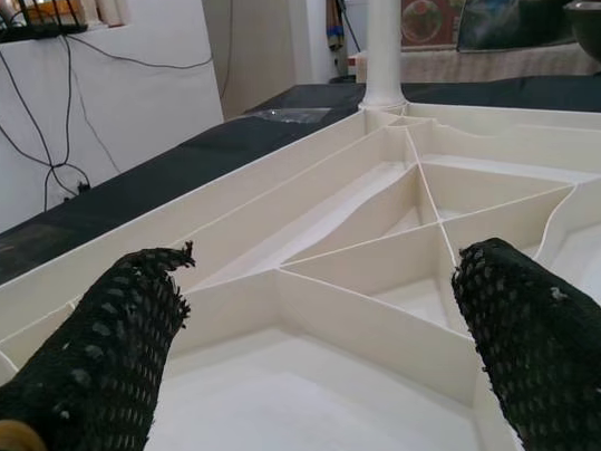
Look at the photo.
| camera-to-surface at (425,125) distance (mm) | 387 |
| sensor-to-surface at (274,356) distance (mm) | 198 |
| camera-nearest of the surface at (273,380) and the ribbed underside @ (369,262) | surface at (273,380) |
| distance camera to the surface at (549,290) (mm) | 77 |
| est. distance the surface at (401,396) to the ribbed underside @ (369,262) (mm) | 68 |
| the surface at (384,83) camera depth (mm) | 434 |
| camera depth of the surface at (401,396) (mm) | 173 |
